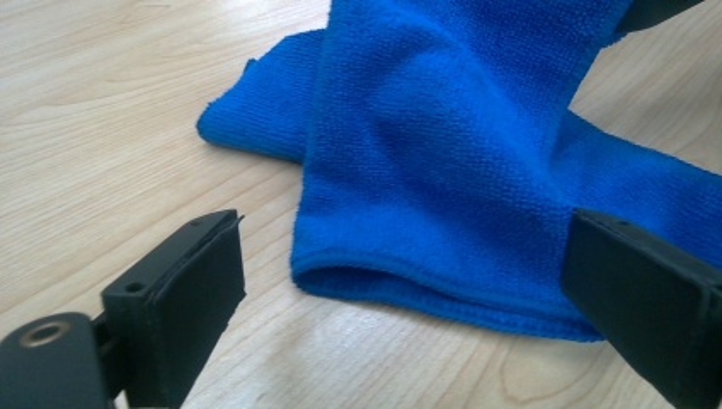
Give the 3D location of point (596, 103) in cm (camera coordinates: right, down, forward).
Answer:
(12.1, -5.2, 18.9)

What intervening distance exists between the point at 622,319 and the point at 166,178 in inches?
6.66

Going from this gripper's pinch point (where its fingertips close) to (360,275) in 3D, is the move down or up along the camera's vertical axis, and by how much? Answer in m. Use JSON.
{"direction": "down", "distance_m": 0.018}

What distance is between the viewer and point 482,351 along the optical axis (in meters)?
0.124

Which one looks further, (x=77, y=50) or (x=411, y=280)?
(x=77, y=50)

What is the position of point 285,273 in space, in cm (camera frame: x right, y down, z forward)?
(-2.9, 2.6, 13.9)

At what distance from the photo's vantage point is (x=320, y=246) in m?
0.131

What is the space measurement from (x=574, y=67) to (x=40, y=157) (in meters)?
0.233

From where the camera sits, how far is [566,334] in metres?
0.123

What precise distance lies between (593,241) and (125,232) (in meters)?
0.162

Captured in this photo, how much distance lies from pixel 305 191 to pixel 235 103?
0.190 feet

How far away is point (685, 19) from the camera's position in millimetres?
228

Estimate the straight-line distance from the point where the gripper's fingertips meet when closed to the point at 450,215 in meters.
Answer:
0.031

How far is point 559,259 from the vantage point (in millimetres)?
114

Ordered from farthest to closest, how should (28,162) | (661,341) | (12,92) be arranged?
(12,92) → (28,162) → (661,341)

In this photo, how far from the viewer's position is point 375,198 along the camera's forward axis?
141mm

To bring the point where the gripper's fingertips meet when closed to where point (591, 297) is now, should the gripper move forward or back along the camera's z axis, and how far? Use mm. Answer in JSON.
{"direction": "back", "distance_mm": 33}

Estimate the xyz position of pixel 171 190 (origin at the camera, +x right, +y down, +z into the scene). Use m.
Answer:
(-0.083, -0.006, 0.160)

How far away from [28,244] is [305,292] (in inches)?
4.48

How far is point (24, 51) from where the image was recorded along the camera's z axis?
21.2 cm

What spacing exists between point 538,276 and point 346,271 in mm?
67

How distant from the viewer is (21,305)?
133mm

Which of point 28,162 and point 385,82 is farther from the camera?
point 28,162

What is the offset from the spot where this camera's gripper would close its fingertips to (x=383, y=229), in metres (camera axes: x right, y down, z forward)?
(-0.001, 0.002, 0.022)

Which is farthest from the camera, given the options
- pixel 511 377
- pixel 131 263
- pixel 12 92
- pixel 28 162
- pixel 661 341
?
pixel 12 92

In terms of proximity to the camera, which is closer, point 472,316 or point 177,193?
point 472,316

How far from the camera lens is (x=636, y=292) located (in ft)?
0.225
